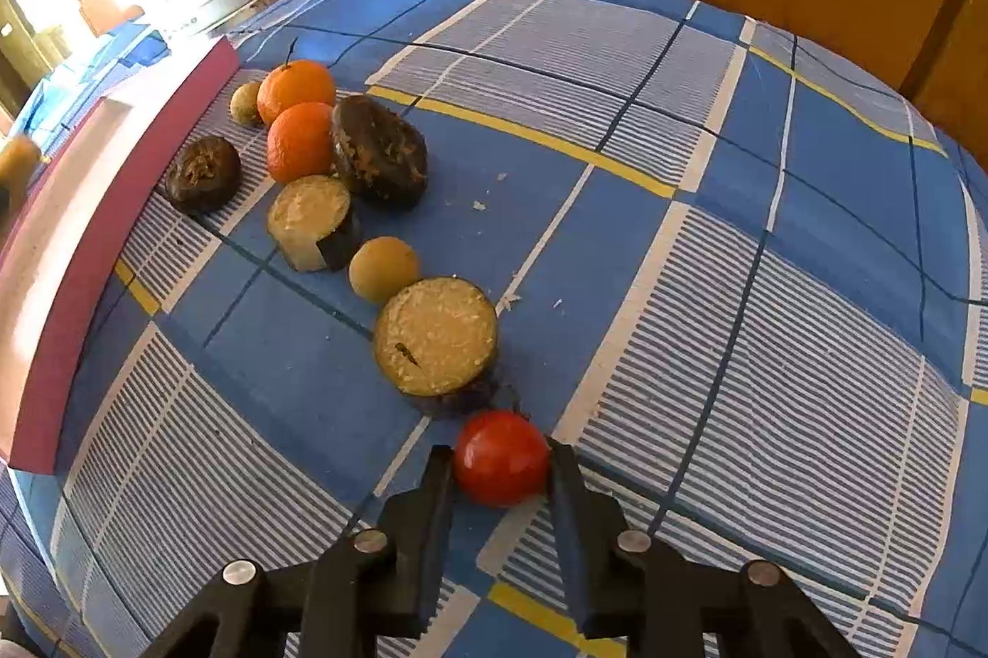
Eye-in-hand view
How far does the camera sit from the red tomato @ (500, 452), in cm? 10.7 centimeters from the camera.
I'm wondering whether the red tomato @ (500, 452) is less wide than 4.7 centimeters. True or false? True
